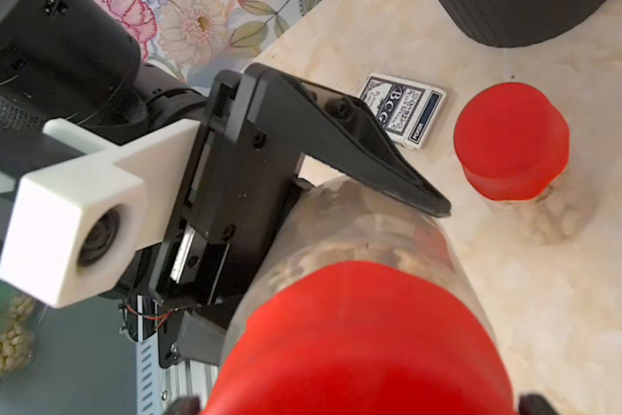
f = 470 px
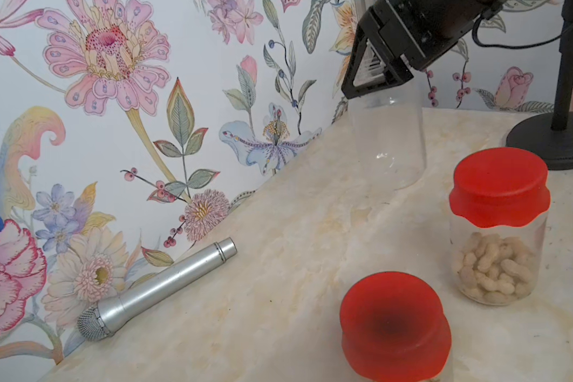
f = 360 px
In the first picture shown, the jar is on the right.
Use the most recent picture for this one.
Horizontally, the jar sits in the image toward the right.
